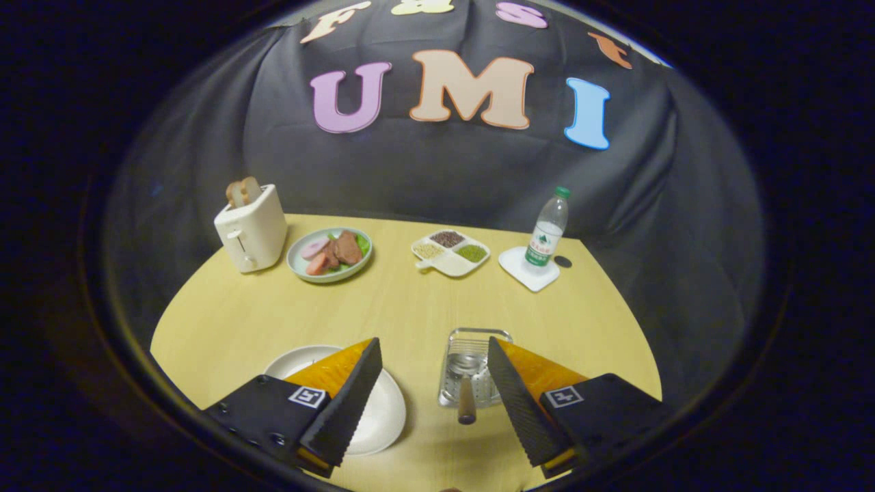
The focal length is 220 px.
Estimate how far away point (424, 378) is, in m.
0.273
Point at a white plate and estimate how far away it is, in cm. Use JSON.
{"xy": [383, 416], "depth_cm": 20.4}
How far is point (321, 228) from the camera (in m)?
0.633
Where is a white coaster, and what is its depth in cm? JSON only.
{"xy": [527, 270], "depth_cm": 49.1}
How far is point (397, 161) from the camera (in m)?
0.638
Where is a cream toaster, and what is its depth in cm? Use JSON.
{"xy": [252, 229], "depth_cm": 35.5}
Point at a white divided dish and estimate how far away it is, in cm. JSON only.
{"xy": [452, 254], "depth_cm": 52.4}
